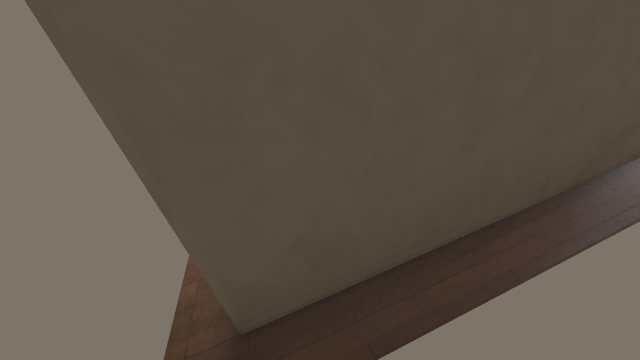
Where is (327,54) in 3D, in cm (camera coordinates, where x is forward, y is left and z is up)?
(109.0, -3.5, 59.3)

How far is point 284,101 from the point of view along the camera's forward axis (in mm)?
1115

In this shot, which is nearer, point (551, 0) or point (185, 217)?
point (185, 217)

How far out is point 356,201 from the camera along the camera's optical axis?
1.513 meters

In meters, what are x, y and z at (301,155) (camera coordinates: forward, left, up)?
(1.257, 0.101, 0.134)

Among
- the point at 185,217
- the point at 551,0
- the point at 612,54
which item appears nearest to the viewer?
the point at 185,217

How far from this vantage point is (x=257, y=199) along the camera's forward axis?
128.0cm

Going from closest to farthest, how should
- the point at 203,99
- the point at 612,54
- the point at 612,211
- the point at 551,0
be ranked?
the point at 203,99 < the point at 551,0 < the point at 612,54 < the point at 612,211

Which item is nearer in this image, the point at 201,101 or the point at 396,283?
the point at 201,101

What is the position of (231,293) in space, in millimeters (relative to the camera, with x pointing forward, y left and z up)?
(1493, 573, -735)

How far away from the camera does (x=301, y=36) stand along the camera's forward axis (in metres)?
1.026

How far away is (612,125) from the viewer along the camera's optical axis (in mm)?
2114

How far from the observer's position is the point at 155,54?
2.928 feet

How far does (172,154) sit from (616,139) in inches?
147.71

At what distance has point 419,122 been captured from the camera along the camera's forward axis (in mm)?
1417

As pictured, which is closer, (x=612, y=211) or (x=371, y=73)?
(x=371, y=73)

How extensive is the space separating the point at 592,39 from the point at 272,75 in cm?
222.8

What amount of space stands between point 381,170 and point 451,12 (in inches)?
35.58

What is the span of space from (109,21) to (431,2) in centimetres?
137.8

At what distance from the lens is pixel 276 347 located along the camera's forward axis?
5.127 feet

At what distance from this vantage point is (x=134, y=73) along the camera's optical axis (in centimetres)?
89.5

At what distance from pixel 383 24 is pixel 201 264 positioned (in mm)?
1605

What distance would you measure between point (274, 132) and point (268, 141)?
0.055 metres
